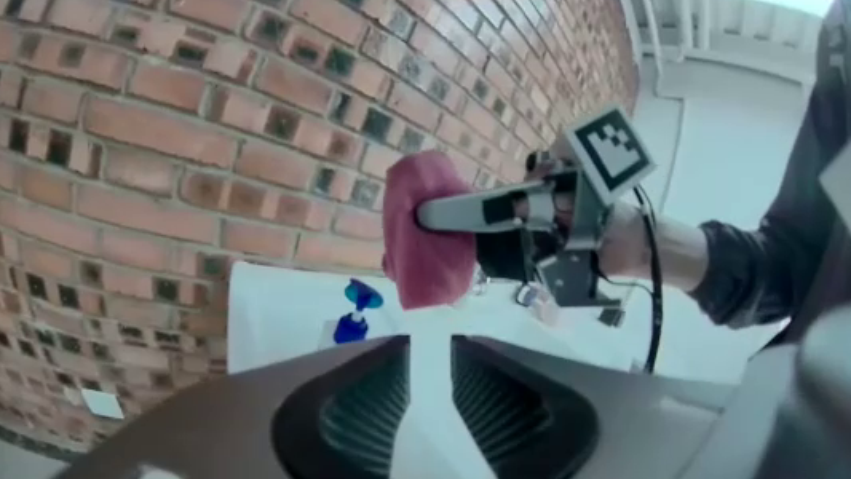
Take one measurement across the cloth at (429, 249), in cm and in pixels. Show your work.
Physical span: about 13.3 cm
Edge pixels: (426, 152), (432, 305)
Span in pixels = sqrt((432 - 426)^2 + (305 - 152)^2) = 153 px
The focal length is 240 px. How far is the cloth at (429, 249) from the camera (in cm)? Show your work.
Depth = focal length * physical span / span in pixels = 240 * 13.3 / 153 = 20.9 cm
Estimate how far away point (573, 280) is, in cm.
18.1
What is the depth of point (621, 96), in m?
1.090
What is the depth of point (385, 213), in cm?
21.5
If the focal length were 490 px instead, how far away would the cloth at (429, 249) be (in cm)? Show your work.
Depth = focal length * physical span / span in pixels = 490 * 13.3 / 153 = 42.6 cm
